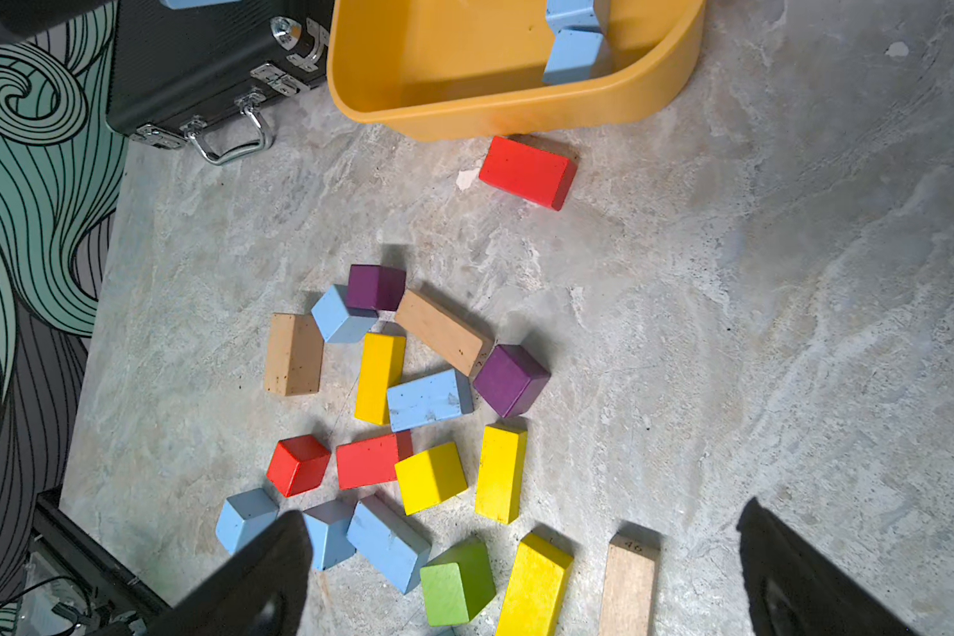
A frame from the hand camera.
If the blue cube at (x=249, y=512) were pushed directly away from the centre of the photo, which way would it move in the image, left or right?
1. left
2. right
1
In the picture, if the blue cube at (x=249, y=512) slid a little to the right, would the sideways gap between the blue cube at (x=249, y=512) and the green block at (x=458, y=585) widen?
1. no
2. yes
1
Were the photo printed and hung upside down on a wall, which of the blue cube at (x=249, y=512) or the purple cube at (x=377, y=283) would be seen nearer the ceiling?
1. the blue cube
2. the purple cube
1
